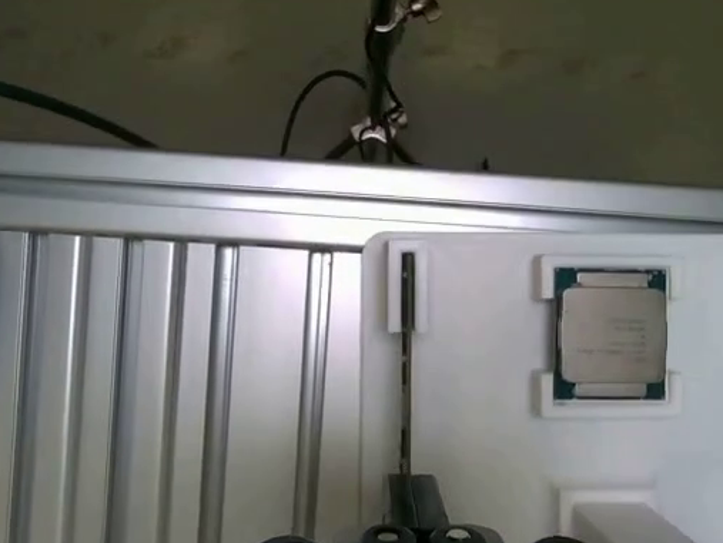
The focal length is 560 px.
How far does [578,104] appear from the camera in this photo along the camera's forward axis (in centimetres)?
112.8

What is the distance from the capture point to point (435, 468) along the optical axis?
0.229 m

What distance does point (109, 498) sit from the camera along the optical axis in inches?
9.24

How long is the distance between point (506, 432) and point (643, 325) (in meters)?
0.069

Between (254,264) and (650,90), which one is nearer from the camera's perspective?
(254,264)

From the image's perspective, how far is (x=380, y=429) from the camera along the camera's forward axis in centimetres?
23.0

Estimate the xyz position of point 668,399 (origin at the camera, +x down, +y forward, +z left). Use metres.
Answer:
(0.052, 0.221, -0.123)

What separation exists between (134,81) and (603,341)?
1.125 meters

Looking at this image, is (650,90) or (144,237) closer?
(144,237)

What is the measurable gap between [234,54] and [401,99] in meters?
0.344

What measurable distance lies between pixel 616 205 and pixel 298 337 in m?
0.149

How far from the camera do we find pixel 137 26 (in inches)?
44.41

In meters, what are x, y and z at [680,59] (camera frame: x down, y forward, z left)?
(-0.437, 1.143, -0.658)

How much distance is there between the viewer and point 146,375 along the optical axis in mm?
238

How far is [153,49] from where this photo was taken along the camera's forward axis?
3.689 feet

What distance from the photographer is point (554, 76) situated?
1134 millimetres

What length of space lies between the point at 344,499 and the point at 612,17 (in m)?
1.221

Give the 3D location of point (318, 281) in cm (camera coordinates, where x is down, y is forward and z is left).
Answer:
(0.4, 24.0, 1.8)

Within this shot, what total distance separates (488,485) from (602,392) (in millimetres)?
60

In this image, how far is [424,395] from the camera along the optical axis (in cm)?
23.0
